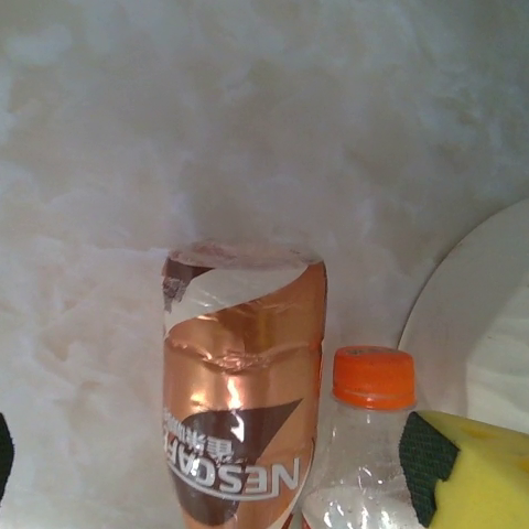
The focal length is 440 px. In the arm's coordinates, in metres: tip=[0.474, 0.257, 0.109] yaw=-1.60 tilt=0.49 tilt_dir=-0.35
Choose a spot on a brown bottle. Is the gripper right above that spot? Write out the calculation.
Brown bottle: pixel (238, 376)
Where the gripper would land: (184, 385)
Gap right in the picture ≈ 0.016 m
Gap up in the picture ≈ 0.003 m
Picture right, in the arm's axes = (cos(yaw), sin(yaw)) = (cos(-1.60), sin(-1.60)) = (-0.029, -1.000)
Picture up, in the arm's axes = (-sin(yaw), cos(yaw)) = (1.000, -0.029)
Move = gap right × picture right + gap up × picture up = 0.016 × (-0.029, -1.000) + 0.003 × (1.000, -0.029) = (0.003, -0.016) m
New position = tip + move = (0.474, 0.257) + (0.003, -0.016) = (0.477, 0.241) m
Length of the move = √(0.003² + (-0.016)²) = 0.016 m
Lined up (within 0.02 m)? 0.016 < 0.02, so yes
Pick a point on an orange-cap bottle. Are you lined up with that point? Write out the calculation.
Orange-cap bottle: pixel (370, 380)
Where the gripper would land: (184, 385)
Gap right in the picture ≈ 0.071 m
Gap up in the picture ≈ -0.006 m
Picture right, in the arm's axes = (cos(yaw), sin(yaw)) = (cos(-1.60), sin(-1.60)) = (-0.029, -1.000)
Picture up, in the arm's axes = (-sin(yaw), cos(yaw)) = (1.000, -0.029)
Move = gap right × picture right + gap up × picture up = 0.071 × (-0.029, -1.000) + (-0.006) × (1.000, -0.029) = (-0.008, -0.071) m
New position = tip + move = (0.474, 0.257) + (-0.008, -0.071) = (0.466, 0.186) m
Length of the move = √((-0.008)² + (-0.071)²) = 0.071 m
Lined up (within 0.02 m)? 0.071 ≥ 0.02, so no
